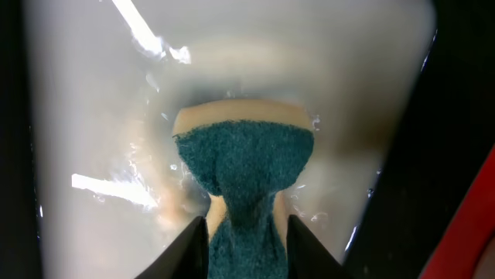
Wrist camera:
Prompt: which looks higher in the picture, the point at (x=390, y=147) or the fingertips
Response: the point at (x=390, y=147)

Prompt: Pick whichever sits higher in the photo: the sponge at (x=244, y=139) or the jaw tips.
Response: the sponge at (x=244, y=139)

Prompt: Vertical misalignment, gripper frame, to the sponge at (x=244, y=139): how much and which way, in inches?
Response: 1.4 inches up

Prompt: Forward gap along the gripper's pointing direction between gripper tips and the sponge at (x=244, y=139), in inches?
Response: 0.3 inches

